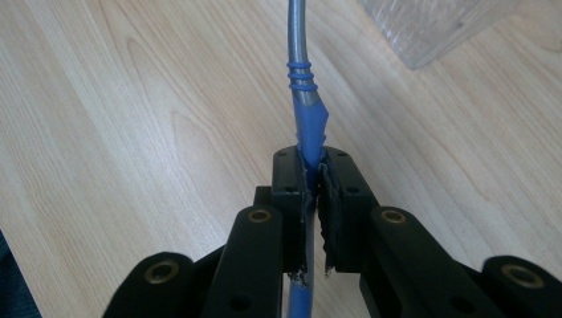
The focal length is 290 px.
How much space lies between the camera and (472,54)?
0.581 feet

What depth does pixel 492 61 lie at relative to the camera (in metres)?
0.18

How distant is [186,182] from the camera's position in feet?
0.57

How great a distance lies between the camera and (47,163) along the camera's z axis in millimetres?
177

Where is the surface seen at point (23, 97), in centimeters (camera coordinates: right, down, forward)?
(-16.4, -4.0, 18.3)

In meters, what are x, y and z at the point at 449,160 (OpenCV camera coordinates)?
(0.101, 0.001, 0.170)

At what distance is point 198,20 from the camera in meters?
0.19

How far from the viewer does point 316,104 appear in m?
0.09

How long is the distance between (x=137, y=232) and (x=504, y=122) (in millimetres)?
229

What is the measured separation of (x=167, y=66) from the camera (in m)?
0.18

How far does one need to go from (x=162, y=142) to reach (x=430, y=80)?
0.17 metres

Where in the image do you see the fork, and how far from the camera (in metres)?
[306,100], 0.093 metres

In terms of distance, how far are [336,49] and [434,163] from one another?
9.2 centimetres

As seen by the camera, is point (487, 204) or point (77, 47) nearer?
point (487, 204)

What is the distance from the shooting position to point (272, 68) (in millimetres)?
180

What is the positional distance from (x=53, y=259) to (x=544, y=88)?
12.25 inches
